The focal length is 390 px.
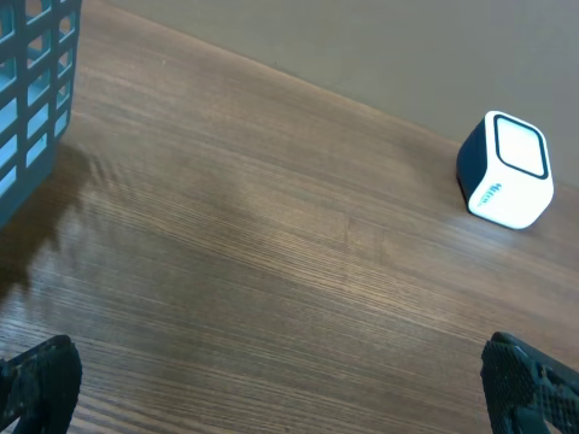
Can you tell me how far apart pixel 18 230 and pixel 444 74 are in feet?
1.790

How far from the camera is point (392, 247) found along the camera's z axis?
14.79 inches

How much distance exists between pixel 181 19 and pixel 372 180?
362 mm

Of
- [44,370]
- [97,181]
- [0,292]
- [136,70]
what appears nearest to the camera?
[44,370]

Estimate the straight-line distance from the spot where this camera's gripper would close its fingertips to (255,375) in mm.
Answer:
161

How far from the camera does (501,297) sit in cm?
37.8

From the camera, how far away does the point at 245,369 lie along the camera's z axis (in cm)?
24.2

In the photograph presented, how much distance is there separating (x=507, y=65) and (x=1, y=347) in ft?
2.064

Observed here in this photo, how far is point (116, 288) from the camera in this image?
250 mm

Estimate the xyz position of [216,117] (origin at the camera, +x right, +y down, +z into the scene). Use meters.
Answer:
(-0.081, -0.110, 0.433)

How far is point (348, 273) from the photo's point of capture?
1.087 ft

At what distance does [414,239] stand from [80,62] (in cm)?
40.4

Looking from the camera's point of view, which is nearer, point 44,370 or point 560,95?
point 44,370

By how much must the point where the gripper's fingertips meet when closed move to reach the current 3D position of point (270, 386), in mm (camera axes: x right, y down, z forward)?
(-9, 70, 144)

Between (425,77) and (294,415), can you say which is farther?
(425,77)

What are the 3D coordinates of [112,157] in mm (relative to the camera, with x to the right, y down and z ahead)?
(-152, -51, 334)

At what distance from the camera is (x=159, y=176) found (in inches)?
13.26

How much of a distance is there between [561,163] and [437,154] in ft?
0.764

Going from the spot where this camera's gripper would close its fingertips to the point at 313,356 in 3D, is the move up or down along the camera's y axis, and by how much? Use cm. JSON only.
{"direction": "down", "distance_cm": 6.0}

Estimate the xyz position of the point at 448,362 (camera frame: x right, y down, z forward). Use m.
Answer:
(0.121, 0.111, 0.300)

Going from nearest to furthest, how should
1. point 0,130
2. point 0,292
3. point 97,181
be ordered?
point 0,130, point 0,292, point 97,181

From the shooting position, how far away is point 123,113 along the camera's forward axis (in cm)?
38.1

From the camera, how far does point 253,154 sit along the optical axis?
406mm

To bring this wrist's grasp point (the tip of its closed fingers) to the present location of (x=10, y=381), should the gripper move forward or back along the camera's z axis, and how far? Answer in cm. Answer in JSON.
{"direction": "back", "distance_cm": 2.5}

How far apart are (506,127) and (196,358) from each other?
0.451 meters

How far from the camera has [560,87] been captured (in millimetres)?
550

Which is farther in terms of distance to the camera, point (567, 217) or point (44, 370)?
point (567, 217)
